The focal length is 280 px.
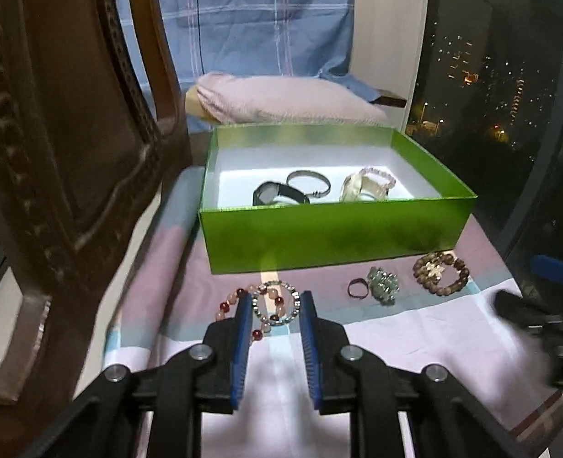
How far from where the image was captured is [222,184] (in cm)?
37.2

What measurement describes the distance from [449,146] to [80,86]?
1198 millimetres

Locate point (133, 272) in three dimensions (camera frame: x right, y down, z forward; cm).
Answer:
(-12.1, 3.6, 20.6)

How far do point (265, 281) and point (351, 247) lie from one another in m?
0.084

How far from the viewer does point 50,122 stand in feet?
0.354

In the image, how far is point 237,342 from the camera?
8.2cm

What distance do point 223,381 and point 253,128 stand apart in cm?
35.0

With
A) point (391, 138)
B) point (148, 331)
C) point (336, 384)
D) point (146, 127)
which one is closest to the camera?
point (336, 384)

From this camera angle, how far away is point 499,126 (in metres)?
0.683

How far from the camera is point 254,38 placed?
852 mm

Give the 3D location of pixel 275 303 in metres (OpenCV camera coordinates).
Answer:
(-0.005, 0.063, 0.231)

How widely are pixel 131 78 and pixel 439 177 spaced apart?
34.9cm

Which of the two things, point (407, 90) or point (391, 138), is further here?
point (407, 90)

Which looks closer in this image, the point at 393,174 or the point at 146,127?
the point at 146,127

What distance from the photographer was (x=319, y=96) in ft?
1.659

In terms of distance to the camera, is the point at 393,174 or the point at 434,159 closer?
the point at 434,159

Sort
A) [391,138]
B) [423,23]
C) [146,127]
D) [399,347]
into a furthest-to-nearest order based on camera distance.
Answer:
[423,23]
[391,138]
[146,127]
[399,347]

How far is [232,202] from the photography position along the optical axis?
34.0cm

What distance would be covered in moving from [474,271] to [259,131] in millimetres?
327

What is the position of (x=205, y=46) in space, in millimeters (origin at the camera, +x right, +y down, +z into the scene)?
(-267, -653, 825)

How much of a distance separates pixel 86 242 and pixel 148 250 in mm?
88

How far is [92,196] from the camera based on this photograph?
0.501 ft

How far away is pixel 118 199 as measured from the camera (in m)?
0.180
